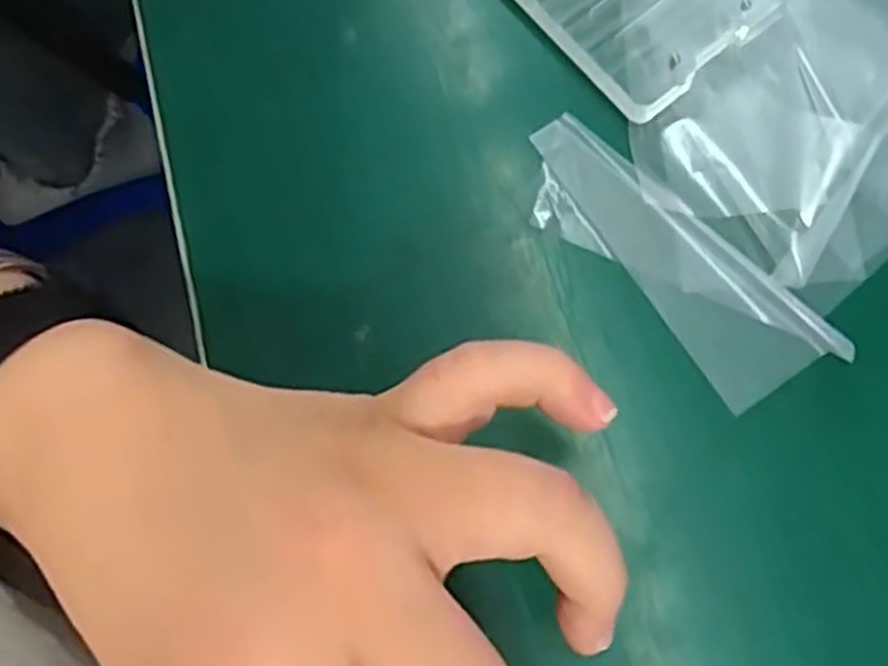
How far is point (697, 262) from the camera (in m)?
0.25
